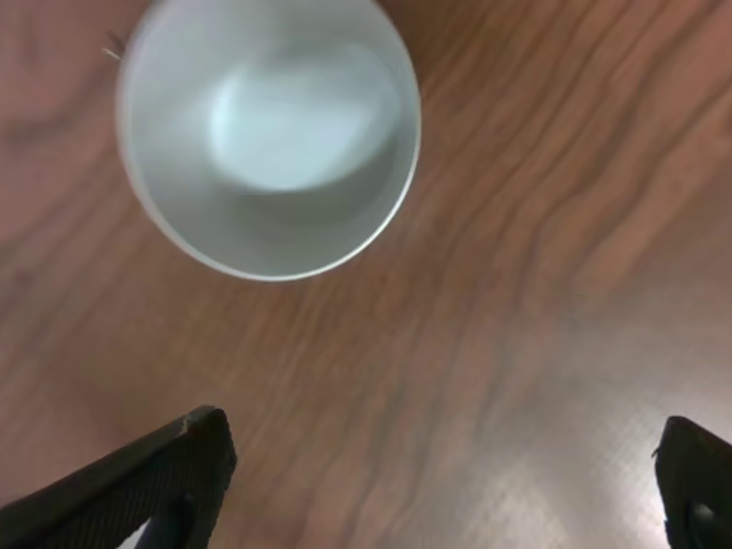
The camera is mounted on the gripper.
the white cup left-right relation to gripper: left
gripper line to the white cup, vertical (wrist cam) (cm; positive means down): -4.3
